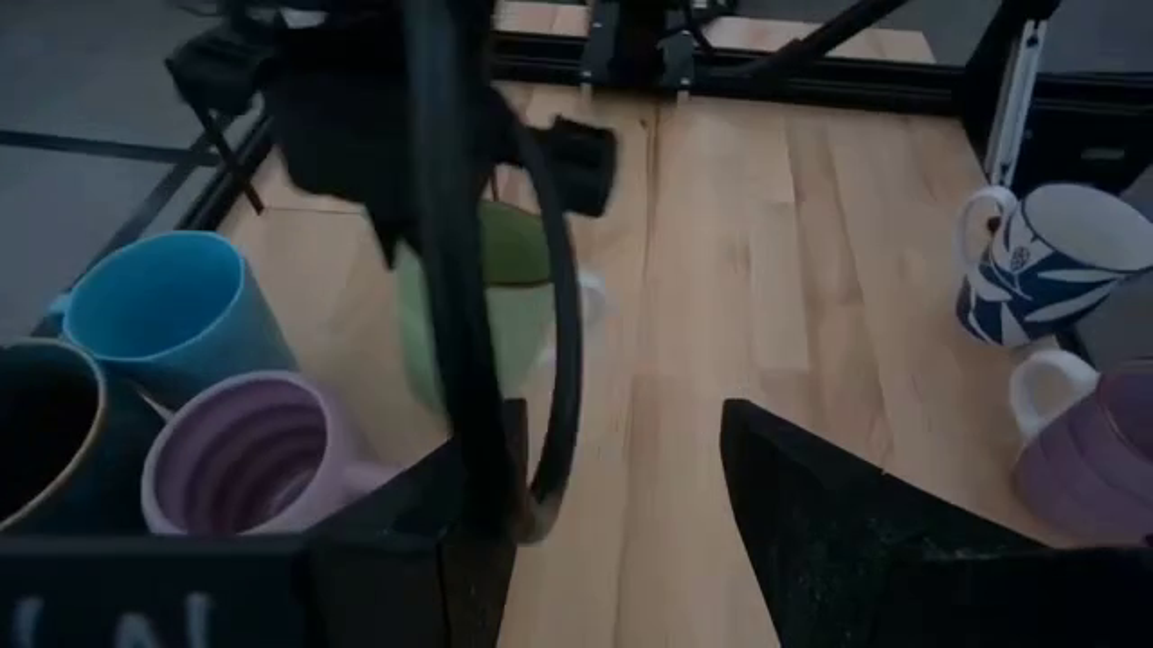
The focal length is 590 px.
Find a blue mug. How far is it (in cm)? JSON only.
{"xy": [1071, 245], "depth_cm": 38.4}
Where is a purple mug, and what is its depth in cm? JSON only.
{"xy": [254, 467], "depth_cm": 28.3}
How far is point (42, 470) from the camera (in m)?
0.289
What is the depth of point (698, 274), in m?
0.506
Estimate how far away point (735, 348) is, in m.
0.462
